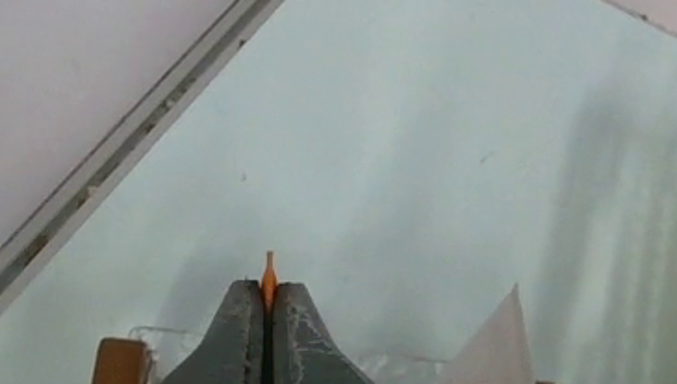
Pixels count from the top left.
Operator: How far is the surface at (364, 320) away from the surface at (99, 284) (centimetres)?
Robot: about 14 cm
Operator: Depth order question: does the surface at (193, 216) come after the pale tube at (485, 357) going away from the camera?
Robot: yes
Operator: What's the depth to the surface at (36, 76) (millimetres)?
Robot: about 400 mm
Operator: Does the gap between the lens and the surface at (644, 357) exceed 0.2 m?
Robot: yes
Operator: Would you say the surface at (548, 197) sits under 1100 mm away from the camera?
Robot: yes
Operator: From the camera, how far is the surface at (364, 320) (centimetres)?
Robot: about 42 cm
